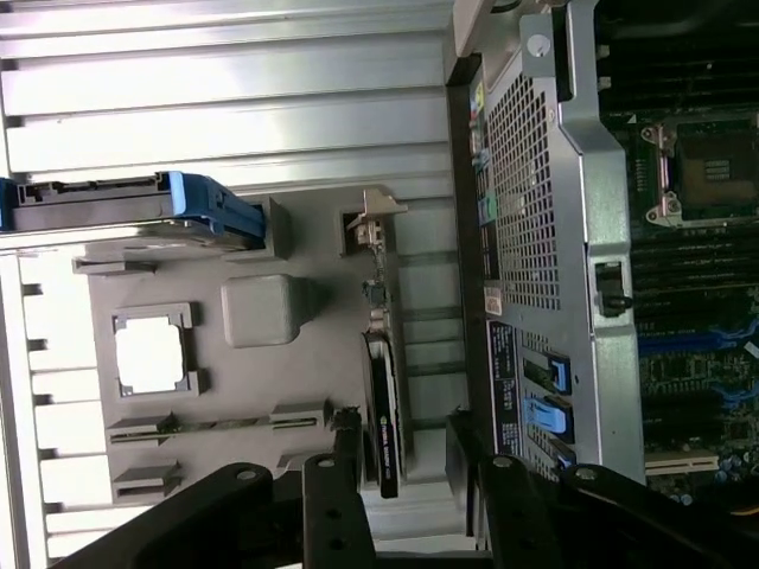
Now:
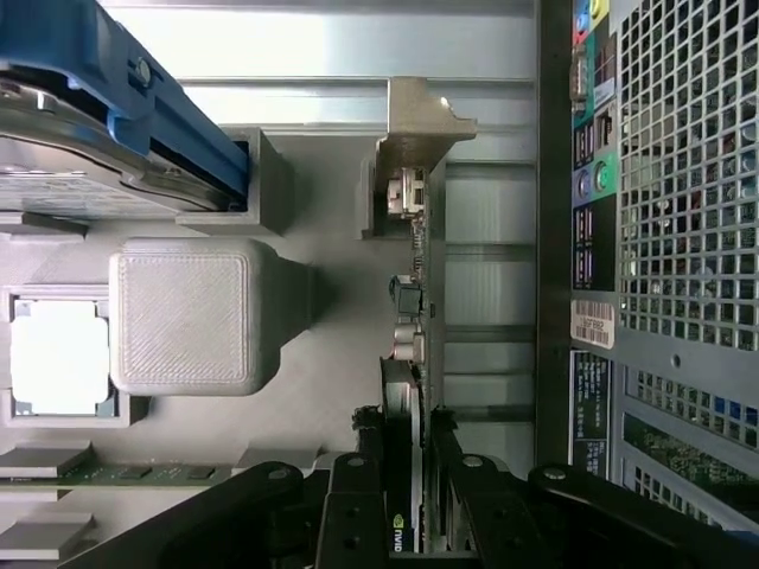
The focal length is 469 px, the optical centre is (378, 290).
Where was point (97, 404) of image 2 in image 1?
[176, 383]
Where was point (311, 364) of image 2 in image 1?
[315, 345]
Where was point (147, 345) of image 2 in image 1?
[241, 325]
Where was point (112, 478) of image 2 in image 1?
[192, 429]
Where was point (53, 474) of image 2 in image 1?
[154, 429]
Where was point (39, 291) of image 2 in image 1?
[130, 311]
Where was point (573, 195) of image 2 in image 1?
[479, 217]
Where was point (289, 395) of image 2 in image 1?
[302, 367]
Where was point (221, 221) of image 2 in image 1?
[249, 256]
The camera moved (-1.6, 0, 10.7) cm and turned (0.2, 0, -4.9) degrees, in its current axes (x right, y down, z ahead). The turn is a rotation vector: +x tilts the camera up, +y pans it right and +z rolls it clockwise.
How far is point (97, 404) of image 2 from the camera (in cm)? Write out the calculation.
Same point in image 1: (176, 383)
Lens distortion: small
Without the rotation = (176, 383) rotated by (-0.2, 0, 4.9) degrees = (169, 367)
Disparity in x = 169 − 97 = 72 px
Pixels from centre = 169 − 378 = -209 px
Depth = (focal length × move right − pixels from centre × move ahead) / disparity = (469 × (-1.6) − (-209) × 10.7) / 72 = (-750.4 − (-2236.3)) / 72 = 1485.9 / 72 = 20.6 cm
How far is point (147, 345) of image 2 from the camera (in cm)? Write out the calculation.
Same point in image 1: (241, 325)
Lens distortion: small
Without the rotation = (241, 325) rotated by (-0.2, 0, 4.9) degrees = (238, 315)
Disparity in x = 238 − 147 = 91 px
Pixels from centre = 238 − 378 = -140 px
Depth = (focal length × move right − pixels from centre × move ahead) / disparity = (469 × (-1.6) − (-140) × 10.7) / 91 = (-750.4 − (-1498)) / 91 = 747.6 / 91 = 8.2 cm
